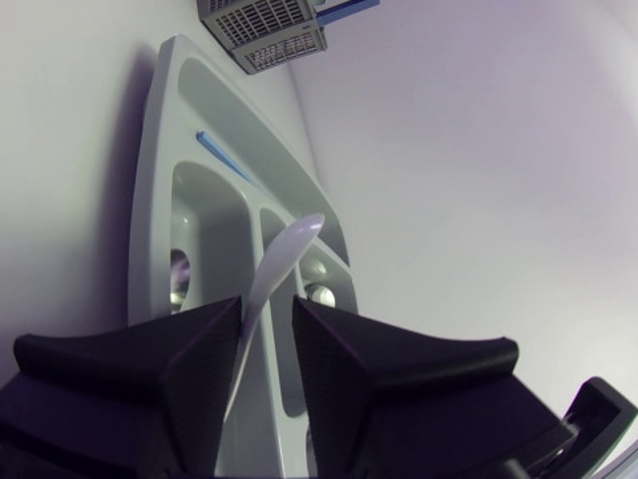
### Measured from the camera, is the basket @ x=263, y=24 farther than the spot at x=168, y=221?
yes

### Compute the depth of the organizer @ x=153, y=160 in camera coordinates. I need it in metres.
0.101 metres

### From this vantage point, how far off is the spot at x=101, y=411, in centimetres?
3.2 centimetres

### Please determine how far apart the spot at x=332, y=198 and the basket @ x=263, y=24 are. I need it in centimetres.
52.1 centimetres

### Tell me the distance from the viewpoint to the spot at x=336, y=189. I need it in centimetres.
77.9 centimetres

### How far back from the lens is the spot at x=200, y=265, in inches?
6.1 inches

